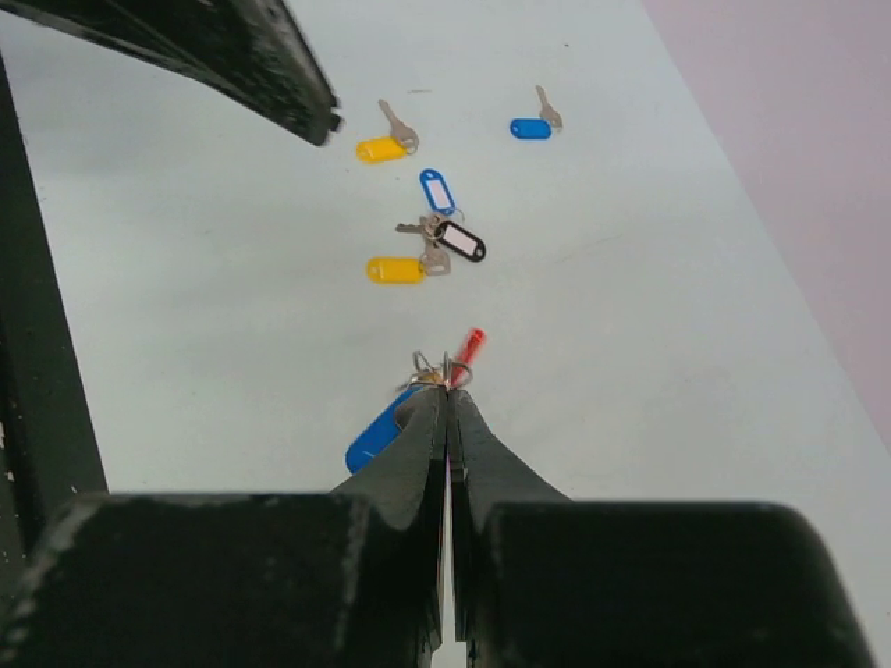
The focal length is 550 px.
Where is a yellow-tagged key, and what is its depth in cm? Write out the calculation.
Position in the image: (384, 270)
Edges: (366, 270), (422, 270)
Size in the image = 422 - 366 = 56 px
Real size ≈ 4.5 cm
Depth = focal length × real size / size in the image = 550 × 4.5 / 56 = 44.2 cm
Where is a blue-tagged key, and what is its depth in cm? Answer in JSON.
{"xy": [524, 128], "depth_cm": 53.9}
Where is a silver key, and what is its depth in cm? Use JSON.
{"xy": [400, 131], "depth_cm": 48.1}
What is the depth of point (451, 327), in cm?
43.7
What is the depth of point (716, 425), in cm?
50.7
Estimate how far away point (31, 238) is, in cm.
34.8
